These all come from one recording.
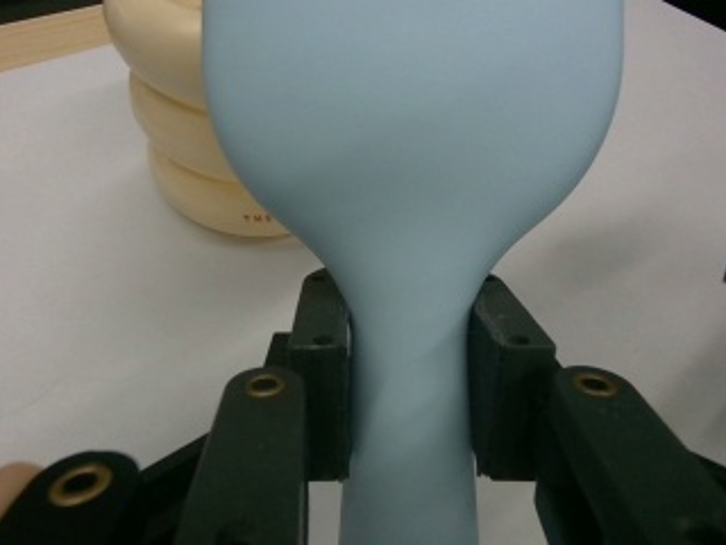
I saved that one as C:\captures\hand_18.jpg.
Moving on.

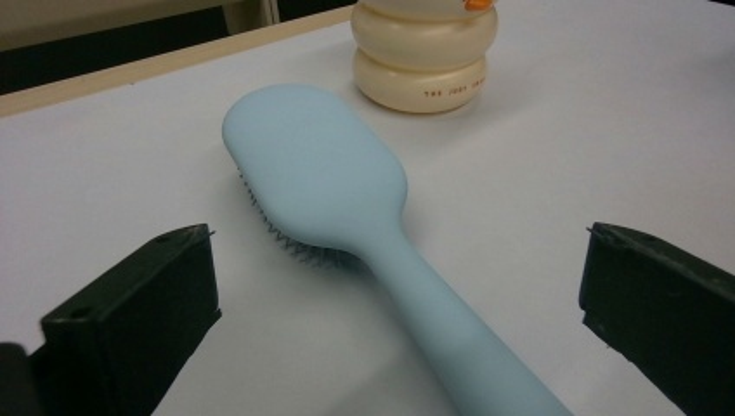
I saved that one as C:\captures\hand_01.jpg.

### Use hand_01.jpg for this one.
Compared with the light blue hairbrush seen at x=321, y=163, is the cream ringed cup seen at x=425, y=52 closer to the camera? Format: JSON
{"value": false}

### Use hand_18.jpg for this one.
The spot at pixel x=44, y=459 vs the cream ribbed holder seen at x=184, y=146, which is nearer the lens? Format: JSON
{"value": "spot at pixel x=44, y=459"}

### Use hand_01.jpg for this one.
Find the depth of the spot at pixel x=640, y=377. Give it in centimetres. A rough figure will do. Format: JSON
{"value_cm": 15}

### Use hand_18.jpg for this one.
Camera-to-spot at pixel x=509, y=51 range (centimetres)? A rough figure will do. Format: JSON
{"value_cm": 7}

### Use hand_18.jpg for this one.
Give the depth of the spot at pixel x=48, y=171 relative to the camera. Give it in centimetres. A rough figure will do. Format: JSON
{"value_cm": 24}

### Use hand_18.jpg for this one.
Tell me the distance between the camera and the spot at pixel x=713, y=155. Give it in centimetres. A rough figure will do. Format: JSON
{"value_cm": 31}

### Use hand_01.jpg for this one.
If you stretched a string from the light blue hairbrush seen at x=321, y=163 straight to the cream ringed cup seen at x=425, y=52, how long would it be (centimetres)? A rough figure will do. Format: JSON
{"value_cm": 11}

